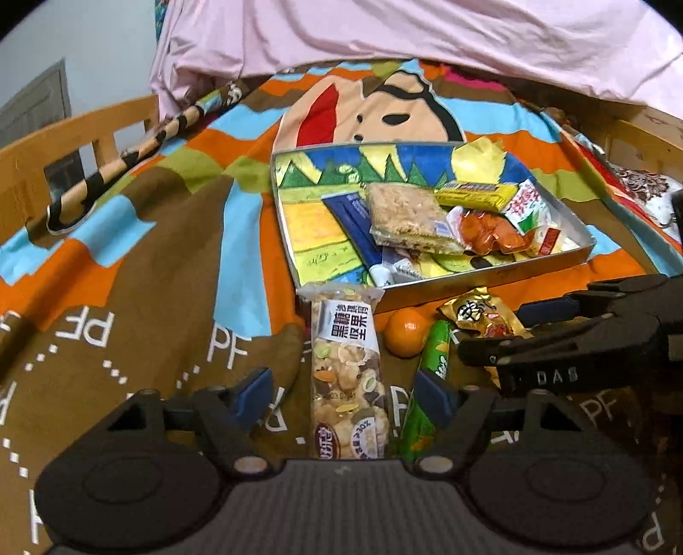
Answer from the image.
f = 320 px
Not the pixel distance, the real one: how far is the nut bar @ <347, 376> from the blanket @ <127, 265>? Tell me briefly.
Approximately 158 mm.
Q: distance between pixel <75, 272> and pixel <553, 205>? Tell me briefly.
Close to 516 mm.
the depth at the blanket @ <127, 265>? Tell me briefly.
173 mm or so.
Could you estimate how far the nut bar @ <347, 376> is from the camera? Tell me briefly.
About 150 mm.
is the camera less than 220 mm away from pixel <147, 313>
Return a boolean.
True
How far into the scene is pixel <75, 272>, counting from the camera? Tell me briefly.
That's 157 mm.
